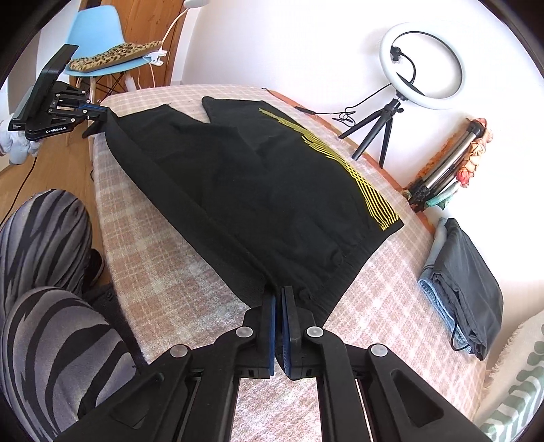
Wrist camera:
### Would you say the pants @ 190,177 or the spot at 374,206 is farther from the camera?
the spot at 374,206

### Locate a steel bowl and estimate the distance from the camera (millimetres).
can't see any steel bowl

